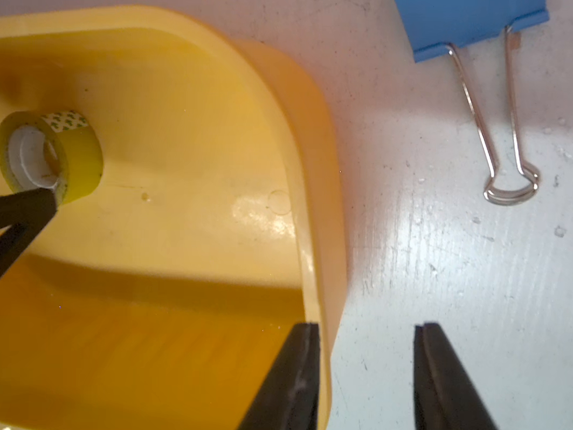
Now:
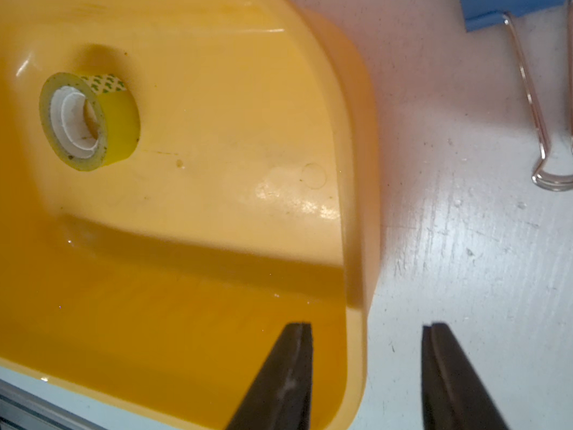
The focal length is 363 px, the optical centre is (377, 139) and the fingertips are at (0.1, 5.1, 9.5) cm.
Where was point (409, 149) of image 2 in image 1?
[370, 172]
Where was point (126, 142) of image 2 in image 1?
[88, 178]
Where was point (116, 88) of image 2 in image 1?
[77, 124]
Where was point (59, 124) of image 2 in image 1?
[17, 163]
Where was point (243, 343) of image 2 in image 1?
[214, 373]
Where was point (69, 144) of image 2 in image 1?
[28, 183]
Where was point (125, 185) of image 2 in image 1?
[88, 221]
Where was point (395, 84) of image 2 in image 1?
[353, 111]
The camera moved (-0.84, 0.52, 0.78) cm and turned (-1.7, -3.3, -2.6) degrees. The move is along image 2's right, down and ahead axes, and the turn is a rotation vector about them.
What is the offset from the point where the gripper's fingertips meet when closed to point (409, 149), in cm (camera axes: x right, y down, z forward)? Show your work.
In image 1: (370, 172)
Lens distortion: small
With the camera's turn undone = (370, 172) rotated by (1.7, 3.3, 2.6) degrees = (390, 161)
Parallax in x = 390 - 409 = -19 px
Pixels from centre = 390 - 377 = 13 px
Depth = (focal length · move right - pixels from centre · move ahead) / parallax = (363 · (-0.84) - 13 · 0.78) / (-19) = (-304.92 - 10.14) / (-19) = -315.06 / (-19) = 16.6 cm
Right of the camera = (x - centre x) · depth / focal length = (409 - 377) · 16.6 / 363 = 1.5 cm
Down from the camera = (y - centre y) · depth / focal length = (149 - 139) · 16.6 / 363 = 0.5 cm
Offset = (right, down, depth) - fingertips = (1.5, 0.5, 16.6) - (0.1, 5.1, 9.5) = (1.4, -4.6, 7.1) cm
Would closing now pinch that exact spot? no
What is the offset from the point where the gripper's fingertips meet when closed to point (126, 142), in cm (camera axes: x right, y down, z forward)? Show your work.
In image 1: (88, 178)
Lens distortion: small, but non-square pixels can throw off triangulation
Estimated depth ≈ 19.3 cm
Right of the camera = (x - centre x) · depth / focal length = (126 - 377) · 19.3 / 363 = -13.3 cm
Down from the camera = (y - centre y) · depth / focal length = (142 - 139) · 19.3 / 363 = 0.2 cm
Offset = (right, down, depth) - fingertips = (-13.3, 0.2, 19.3) - (0.1, 5.1, 9.5) = (-13.4, -4.9, 9.8) cm
Would closing now pinch that exact spot? no
